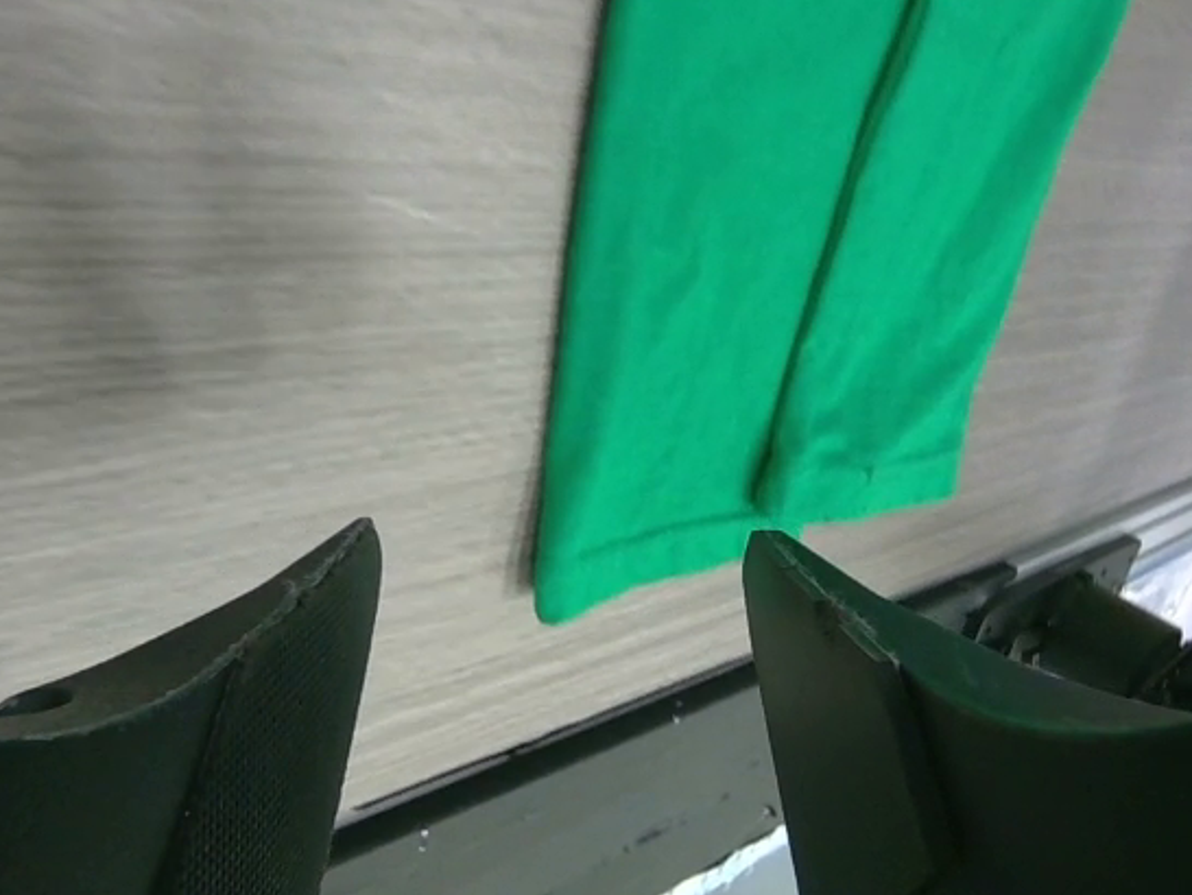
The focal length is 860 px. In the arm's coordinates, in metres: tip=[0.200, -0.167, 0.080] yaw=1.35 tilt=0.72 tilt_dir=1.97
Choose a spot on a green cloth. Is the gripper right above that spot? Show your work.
Green cloth: pixel (843, 86)
Where the gripper would land: (399, 399)
Offset right in the image ≈ 0.134 m
Offset up in the image ≈ 0.061 m
Image right, in the arm's axes = (cos(yaw), sin(yaw)) = (cos(1.35), sin(1.35)) = (0.219, 0.976)
Image up, in the arm's axes = (-sin(yaw), cos(yaw)) = (-0.976, 0.219)
Move = offset right * image right + offset up * image up = 0.134 * (0.219, 0.976) + 0.061 * (-0.976, 0.219) = (-0.030, 0.144) m
New position = tip + move = (0.200, -0.167) + (-0.030, 0.144) = (0.170, -0.023) m
Distance to move = sqrt((-0.030)^2 + 0.144^2) = 0.147 m
Lined up (within 0.02 m)? 0.147 >= 0.02, so no
